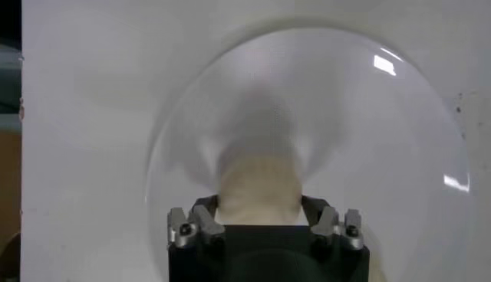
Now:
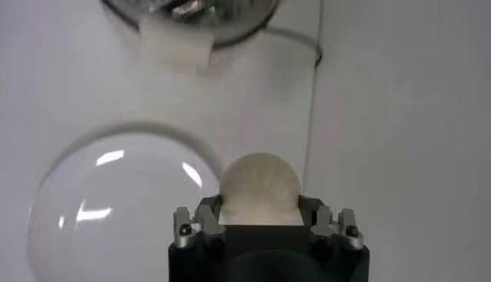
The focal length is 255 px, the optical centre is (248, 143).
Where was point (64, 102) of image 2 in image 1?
[167, 12]
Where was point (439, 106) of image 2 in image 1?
out of view
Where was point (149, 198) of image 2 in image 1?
[322, 160]
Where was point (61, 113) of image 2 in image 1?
[167, 32]
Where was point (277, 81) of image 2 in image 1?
out of view
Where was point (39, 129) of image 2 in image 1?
[139, 61]
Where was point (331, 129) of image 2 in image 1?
out of view
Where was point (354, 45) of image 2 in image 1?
out of view
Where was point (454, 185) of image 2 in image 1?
out of view
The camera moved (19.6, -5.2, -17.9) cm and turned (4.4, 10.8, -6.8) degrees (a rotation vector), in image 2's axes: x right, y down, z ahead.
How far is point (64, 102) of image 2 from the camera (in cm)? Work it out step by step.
Match in image 1: (167, 12)
Lens distortion: small
With the camera's turn undone = (167, 12) rotated by (-4.4, -10.8, 6.8) degrees = (131, 15)
Parallax in y = 15 - 102 = -87 px
Pixels from centre = 15 - 143 = -128 px
Depth = (focal length * move down - pixels from centre * move ahead) / parallax = (255 * (-5.2) - (-128) * (-17.9)) / (-87) = (-1326 - 2291.2) / (-87) = -3617.2 / (-87) = 41.6 cm
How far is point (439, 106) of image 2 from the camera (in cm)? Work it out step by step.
Match in image 1: out of view, so can't triangulate
Estimated depth ~ 66.9 cm
